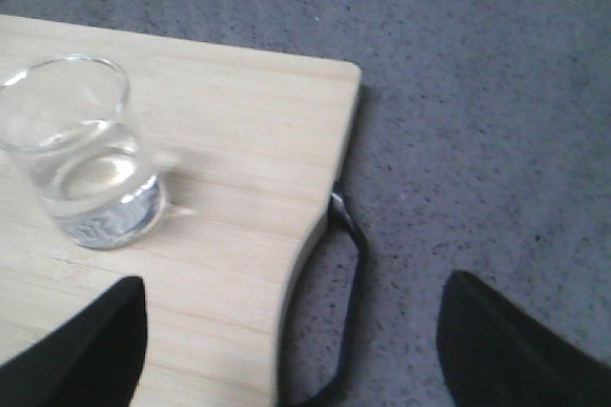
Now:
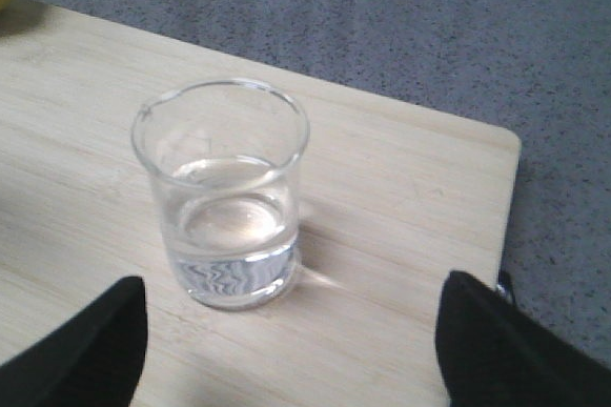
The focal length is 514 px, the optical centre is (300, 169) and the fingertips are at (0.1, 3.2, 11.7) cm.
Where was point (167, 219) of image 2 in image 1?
[37, 183]
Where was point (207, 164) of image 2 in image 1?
[63, 131]
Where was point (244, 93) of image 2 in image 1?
[72, 66]
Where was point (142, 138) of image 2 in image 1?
out of view
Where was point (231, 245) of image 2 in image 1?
[96, 195]
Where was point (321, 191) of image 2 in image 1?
[187, 141]
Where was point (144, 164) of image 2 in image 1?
out of view
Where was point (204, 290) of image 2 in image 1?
[86, 237]
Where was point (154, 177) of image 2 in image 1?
[8, 151]
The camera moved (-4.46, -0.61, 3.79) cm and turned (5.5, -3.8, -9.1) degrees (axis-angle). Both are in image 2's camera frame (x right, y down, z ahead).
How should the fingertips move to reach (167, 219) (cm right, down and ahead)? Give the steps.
Same point in image 1: (37, 183)
Lens distortion: small
Without the rotation = (37, 183) rotated by (-5.5, 3.8, 9.1) degrees = (75, 193)
Shift in x = 75 - 167 = -92 px
Pixels from centre = 75 - 300 = -225 px
Depth = (focal length * move right - pixels from centre * move ahead) / shift = (514 * (-4.46) - (-225) * 3.79) / (-92) = (-2292.44 - (-852.75)) / (-92) = -1439.69 / (-92) = 15.6 cm
Right of the camera = (x - centre x) * depth / focal length = (167 - 300) * 15.6 / 514 = -4.0 cm
Down from the camera = (y - centre y) * depth / focal length = (219 - 169) * 15.6 / 514 = 1.5 cm
Offset = (right, down, depth) - fingertips = (-4.0, 1.5, 15.6) - (0.1, 3.2, 11.7) = (-4.1, -1.7, 3.9) cm
Between the fingers? no
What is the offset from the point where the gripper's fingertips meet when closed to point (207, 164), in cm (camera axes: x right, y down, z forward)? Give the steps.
Same point in image 1: (63, 131)
Lens distortion: small
Without the rotation = (63, 131) rotated by (-5.5, 3.8, 9.1) degrees = (109, 147)
Shift in x = 109 - 207 = -98 px
Pixels from centre = 109 - 300 = -191 px
Depth = (focal length * move right - pixels from centre * move ahead) / shift = (514 * (-4.46) - (-191) * 3.79) / (-98) = (-2292.44 - (-723.89)) / (-98) = -1568.55 / (-98) = 16.0 cm
Right of the camera = (x - centre x) * depth / focal length = (207 - 300) * 16.0 / 514 = -2.9 cm
Down from the camera = (y - centre y) * depth / focal length = (164 - 169) * 16.0 / 514 = -0.2 cm
Offset = (right, down, depth) - fingertips = (-2.9, -0.2, 16.0) - (0.1, 3.2, 11.7) = (-3.0, -3.4, 4.3) cm
Between the fingers? no
